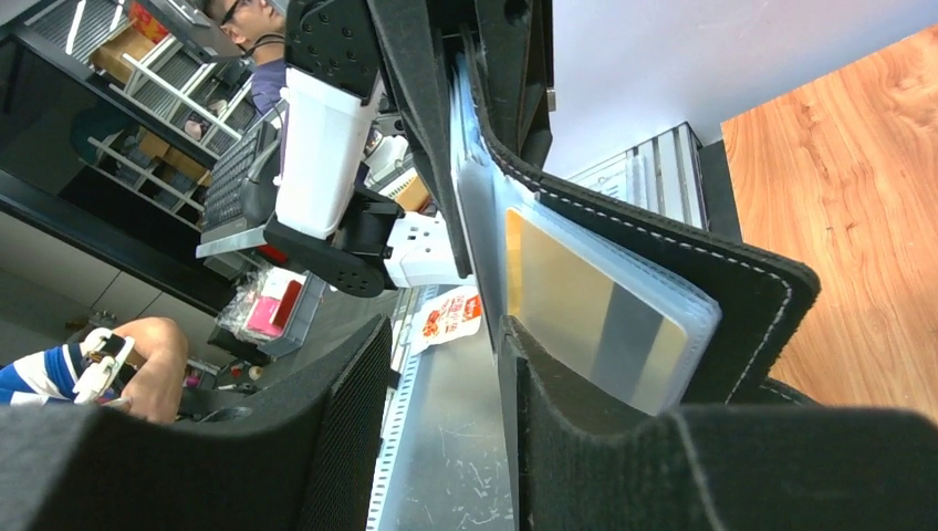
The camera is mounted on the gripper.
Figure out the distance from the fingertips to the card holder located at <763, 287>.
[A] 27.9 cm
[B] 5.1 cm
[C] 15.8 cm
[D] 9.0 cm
D
